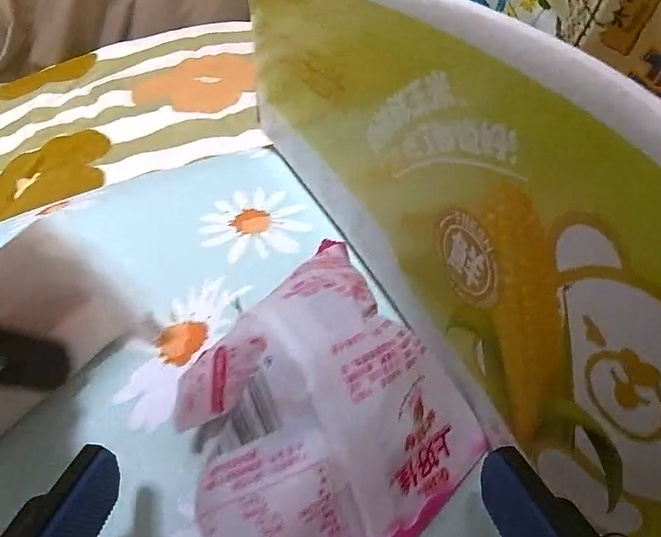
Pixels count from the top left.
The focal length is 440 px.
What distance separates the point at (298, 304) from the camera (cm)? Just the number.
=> 11.2
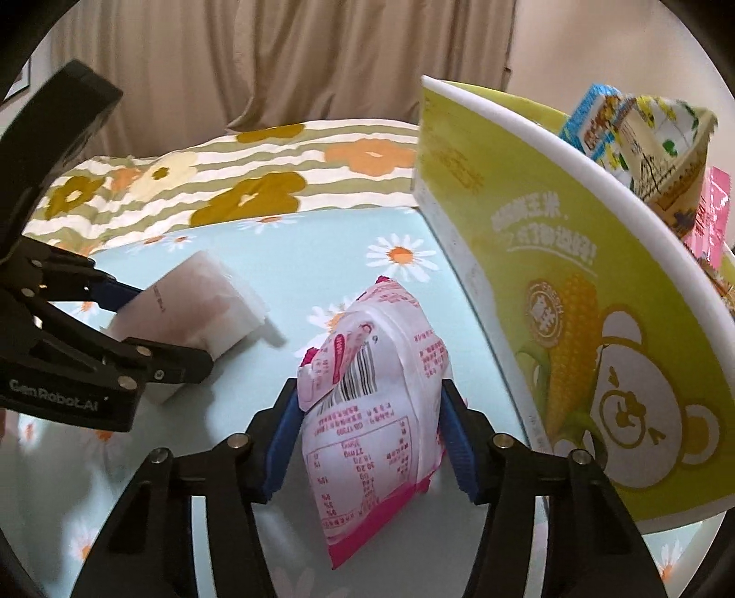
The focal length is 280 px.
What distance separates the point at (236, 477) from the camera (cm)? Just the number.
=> 5.9
